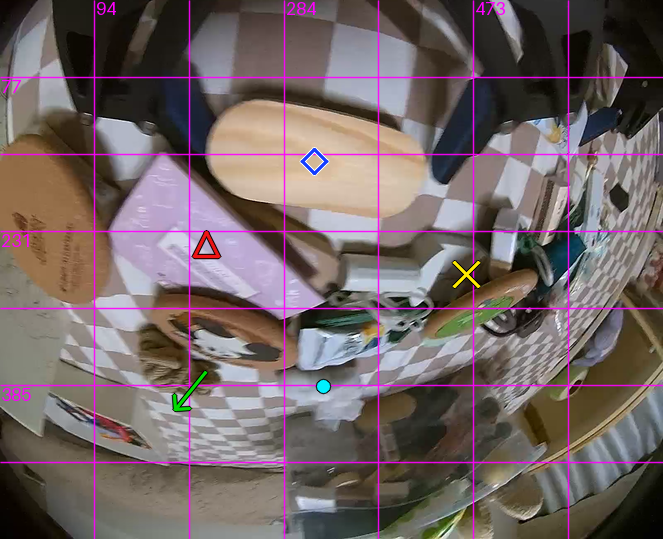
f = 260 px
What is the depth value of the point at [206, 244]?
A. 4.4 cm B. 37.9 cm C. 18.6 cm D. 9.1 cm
D
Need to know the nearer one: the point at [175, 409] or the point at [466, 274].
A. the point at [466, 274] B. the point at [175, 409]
A
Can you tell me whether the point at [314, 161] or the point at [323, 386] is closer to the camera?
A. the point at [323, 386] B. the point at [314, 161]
B
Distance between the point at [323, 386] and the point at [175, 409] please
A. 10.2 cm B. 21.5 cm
B
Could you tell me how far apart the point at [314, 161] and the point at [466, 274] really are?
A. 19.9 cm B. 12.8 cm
B
